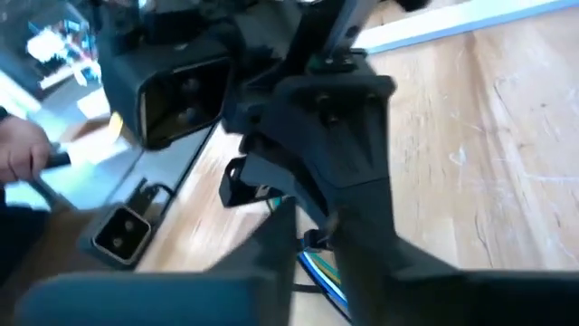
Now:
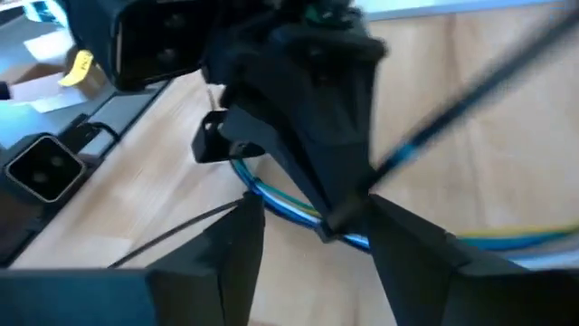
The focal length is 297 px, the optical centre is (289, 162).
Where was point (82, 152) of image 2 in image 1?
[147, 212]
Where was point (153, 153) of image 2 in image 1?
[207, 206]
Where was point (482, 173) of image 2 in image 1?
[526, 200]
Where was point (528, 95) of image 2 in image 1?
[564, 110]
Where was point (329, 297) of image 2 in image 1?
out of view
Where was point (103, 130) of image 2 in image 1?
[160, 189]
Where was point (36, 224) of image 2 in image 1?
hidden
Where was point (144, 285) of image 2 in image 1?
on the gripper
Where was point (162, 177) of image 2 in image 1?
[219, 229]
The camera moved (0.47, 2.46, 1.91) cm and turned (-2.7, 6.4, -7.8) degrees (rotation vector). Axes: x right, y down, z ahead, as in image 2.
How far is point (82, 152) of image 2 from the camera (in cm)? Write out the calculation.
In image 1: (147, 212)
Lens distortion: small
Without the rotation = (147, 212) rotated by (2.7, -6.4, 7.8) degrees = (100, 177)
Disparity in y = 177 - 152 = 25 px
Pixels from centre = 177 - 162 = 15 px
Depth = (focal length · move down - pixels from centre · move ahead) / disparity = (297 · 2.46 - 15 · 1.91) / 25 = (730.62 - 28.65) / 25 = 701.97 / 25 = 28.1 cm
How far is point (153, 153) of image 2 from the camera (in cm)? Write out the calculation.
In image 1: (207, 206)
Lens distortion: small
Without the rotation = (207, 206) rotated by (2.7, -6.4, 7.8) degrees = (166, 179)
Disparity in y = 179 - 153 = 26 px
Pixels from centre = 179 - 162 = 17 px
Depth = (focal length · move down - pixels from centre · move ahead) / disparity = (297 · 2.46 - 17 · 1.91) / 26 = (730.62 - 32.47) / 26 = 698.15 / 26 = 26.9 cm
